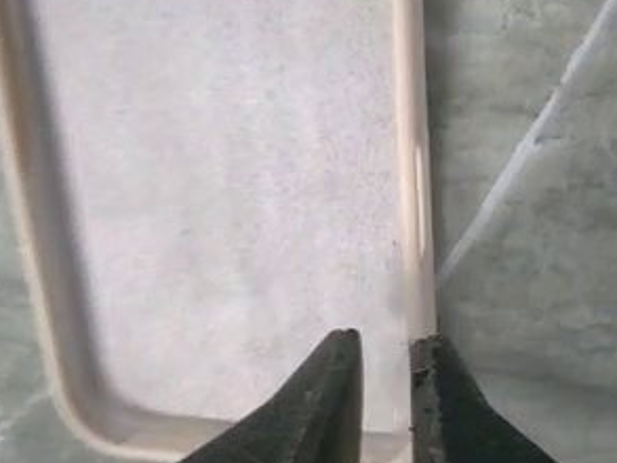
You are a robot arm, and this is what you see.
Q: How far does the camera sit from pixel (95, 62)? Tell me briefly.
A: Its depth is about 17.3 centimeters.
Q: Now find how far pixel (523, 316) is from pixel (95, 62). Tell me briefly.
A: Just about 9.1 centimeters.
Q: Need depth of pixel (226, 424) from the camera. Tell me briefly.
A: It's 18.9 centimeters away.
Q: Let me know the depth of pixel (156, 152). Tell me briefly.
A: 17.5 centimeters.
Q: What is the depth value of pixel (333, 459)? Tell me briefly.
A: About 10.7 centimeters from the camera.
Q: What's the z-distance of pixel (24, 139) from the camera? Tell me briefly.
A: Maybe 18.0 centimeters.
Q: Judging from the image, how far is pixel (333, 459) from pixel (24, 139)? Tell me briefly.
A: ~10.2 centimeters
